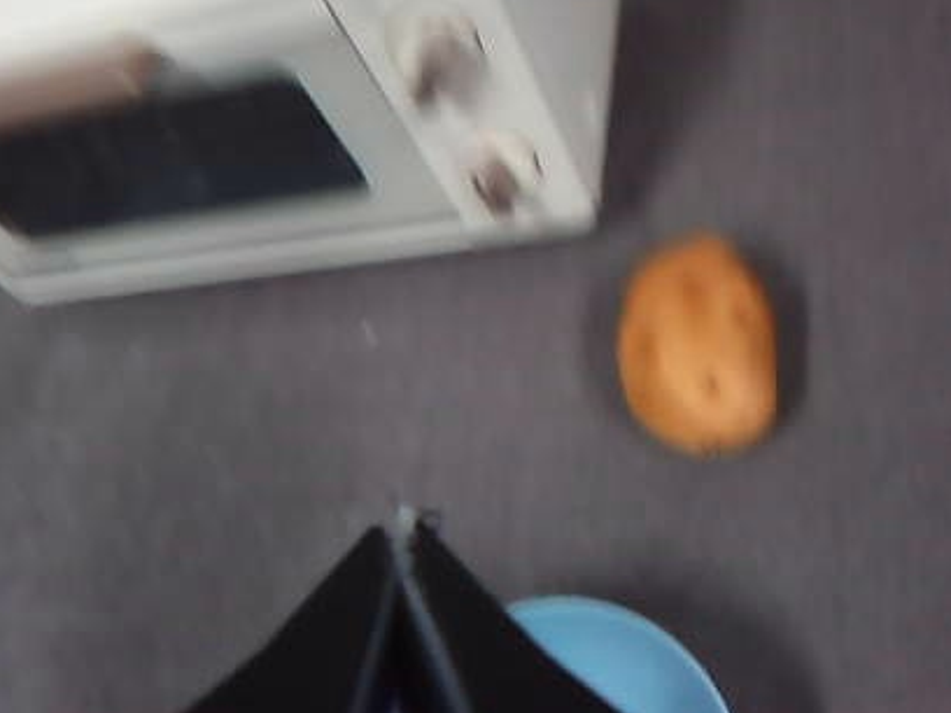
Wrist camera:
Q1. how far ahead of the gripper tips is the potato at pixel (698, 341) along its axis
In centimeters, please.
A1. 26.6 centimeters

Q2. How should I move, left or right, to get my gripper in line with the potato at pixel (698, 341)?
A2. right

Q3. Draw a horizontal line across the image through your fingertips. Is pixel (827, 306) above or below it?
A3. above

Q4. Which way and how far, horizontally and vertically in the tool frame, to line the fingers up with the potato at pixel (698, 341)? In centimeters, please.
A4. right: 11.5 centimeters, then down: 7.3 centimeters

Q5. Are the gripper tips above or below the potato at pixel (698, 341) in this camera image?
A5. below

